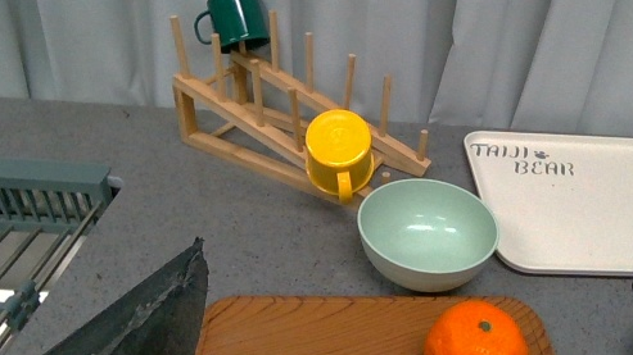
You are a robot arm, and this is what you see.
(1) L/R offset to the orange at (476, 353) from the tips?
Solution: Right 6.4 cm
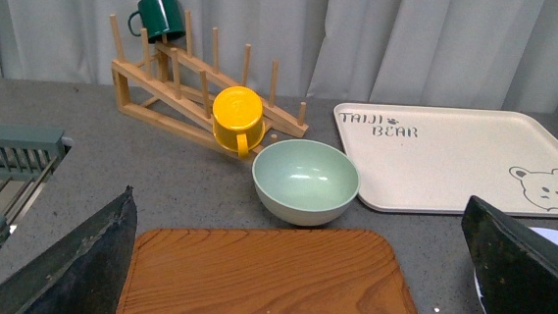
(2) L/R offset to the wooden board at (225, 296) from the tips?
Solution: Left 4.6 cm
